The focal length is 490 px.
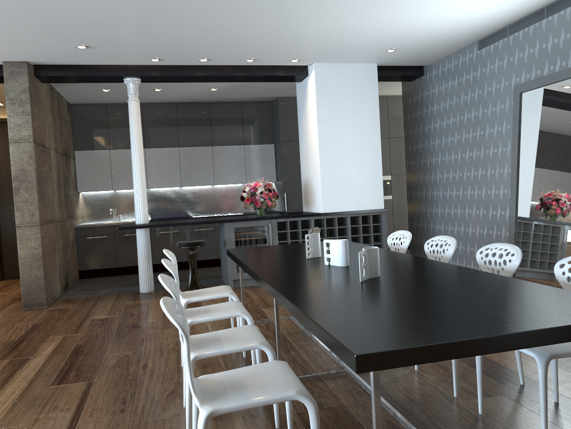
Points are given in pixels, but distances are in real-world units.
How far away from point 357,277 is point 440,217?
15.9 feet

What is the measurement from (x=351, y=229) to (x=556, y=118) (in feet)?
10.4

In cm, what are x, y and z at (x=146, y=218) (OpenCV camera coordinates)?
(-189, 6, 675)

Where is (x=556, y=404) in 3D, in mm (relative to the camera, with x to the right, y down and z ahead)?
(1486, 1040, 2709)

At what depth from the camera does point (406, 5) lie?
15.8ft

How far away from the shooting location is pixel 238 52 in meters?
6.09

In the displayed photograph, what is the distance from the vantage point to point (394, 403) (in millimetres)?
2846

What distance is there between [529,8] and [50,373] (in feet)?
18.3

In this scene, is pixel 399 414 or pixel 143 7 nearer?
pixel 399 414

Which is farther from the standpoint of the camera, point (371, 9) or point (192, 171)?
point (192, 171)

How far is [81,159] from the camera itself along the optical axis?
28.3ft

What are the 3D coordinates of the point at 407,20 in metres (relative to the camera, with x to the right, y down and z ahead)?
(1.30, -2.06, 5.28)

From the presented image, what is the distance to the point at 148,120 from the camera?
29.1 feet

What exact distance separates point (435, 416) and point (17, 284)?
7.62 meters

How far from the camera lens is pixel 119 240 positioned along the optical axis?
841 centimetres

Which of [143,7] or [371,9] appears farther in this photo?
[371,9]

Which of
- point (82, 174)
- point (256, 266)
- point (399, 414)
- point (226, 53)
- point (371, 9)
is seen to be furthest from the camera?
point (82, 174)

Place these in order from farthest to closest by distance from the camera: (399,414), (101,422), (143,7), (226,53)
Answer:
(226,53)
(143,7)
(101,422)
(399,414)

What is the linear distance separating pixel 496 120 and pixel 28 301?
6.07m

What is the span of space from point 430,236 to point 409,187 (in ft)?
3.24

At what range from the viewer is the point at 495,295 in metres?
2.21

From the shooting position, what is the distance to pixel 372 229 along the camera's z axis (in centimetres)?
710

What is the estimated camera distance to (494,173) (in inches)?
238
